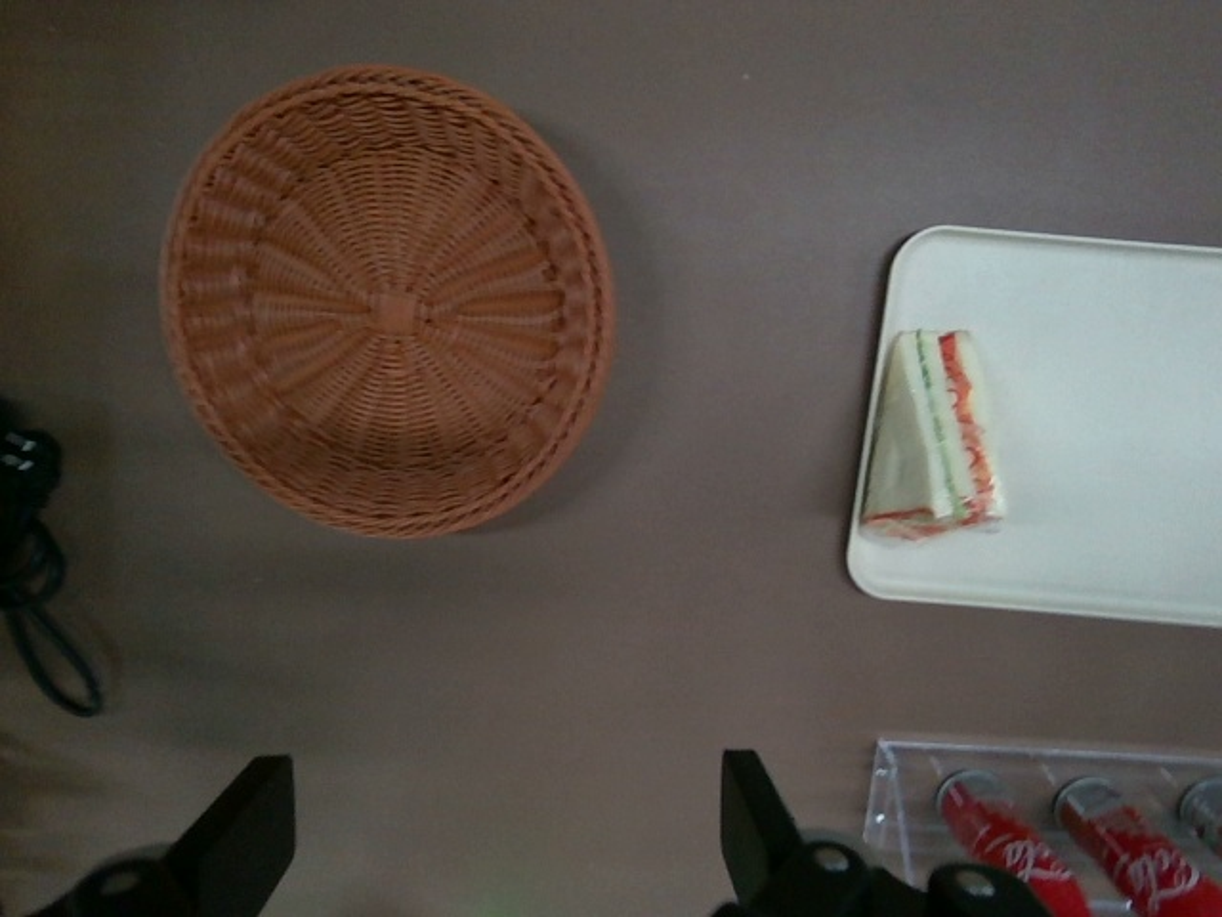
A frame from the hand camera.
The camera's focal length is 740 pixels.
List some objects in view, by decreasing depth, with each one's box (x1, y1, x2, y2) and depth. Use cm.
1. clear plastic bin: [863, 739, 1222, 917], 58.4 cm
2. red soda can: [936, 770, 1090, 917], 53.7 cm
3. round wicker basket: [162, 67, 613, 537], 51.8 cm
4. white rectangular tray: [848, 227, 1222, 627], 51.5 cm
5. red soda can: [1054, 778, 1222, 917], 47.9 cm
6. wrapped sandwich: [861, 331, 1004, 539], 44.9 cm

